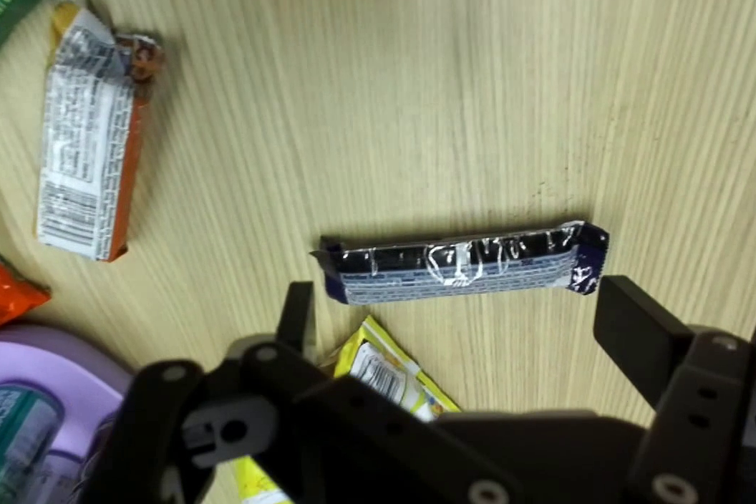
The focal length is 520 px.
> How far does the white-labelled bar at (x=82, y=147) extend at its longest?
Around 4.5 inches
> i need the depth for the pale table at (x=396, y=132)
Around 10.4 inches
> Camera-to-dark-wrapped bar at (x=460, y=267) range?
Around 11.2 inches
